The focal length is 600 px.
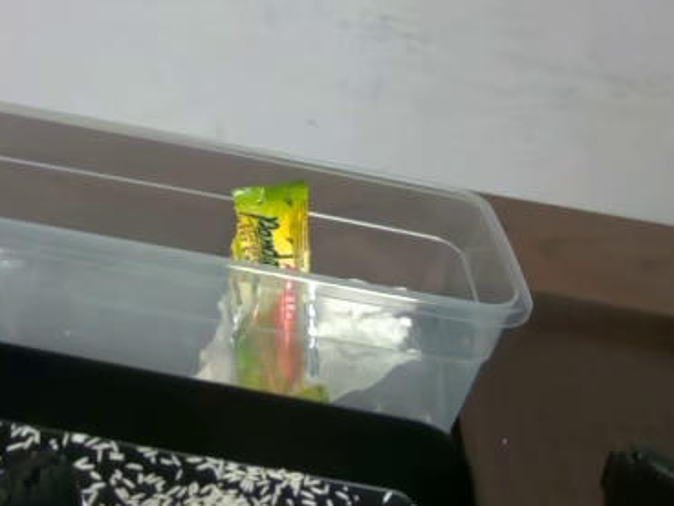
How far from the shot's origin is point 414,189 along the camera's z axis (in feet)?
1.154

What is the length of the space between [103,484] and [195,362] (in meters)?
0.065

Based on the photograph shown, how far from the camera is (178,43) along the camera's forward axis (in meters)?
0.545

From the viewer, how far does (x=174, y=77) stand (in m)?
0.559

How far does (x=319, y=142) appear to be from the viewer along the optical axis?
1.953 feet

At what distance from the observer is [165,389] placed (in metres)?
0.268

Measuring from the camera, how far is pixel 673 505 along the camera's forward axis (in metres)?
0.074

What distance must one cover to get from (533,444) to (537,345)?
0.097m

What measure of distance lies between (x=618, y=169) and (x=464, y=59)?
0.207 meters

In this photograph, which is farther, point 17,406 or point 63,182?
point 63,182

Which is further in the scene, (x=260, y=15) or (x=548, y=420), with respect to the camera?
(x=260, y=15)

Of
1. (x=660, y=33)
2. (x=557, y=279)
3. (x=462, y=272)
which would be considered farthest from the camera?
(x=660, y=33)

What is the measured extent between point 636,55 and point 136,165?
18.69 inches

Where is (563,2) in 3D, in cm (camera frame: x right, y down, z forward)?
(20.4, -22.6, 54.0)

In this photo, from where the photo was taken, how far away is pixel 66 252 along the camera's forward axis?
0.791 feet

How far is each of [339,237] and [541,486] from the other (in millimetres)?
180

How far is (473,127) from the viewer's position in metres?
0.594

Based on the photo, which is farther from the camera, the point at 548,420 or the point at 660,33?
the point at 660,33

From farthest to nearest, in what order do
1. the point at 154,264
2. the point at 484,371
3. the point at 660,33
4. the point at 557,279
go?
the point at 660,33
the point at 557,279
the point at 484,371
the point at 154,264

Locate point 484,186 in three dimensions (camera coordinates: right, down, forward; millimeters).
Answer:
(154, -70, 625)

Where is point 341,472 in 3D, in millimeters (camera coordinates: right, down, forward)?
(2, 105, 282)

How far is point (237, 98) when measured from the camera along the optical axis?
22.48 inches

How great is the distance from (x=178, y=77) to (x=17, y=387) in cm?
36.7
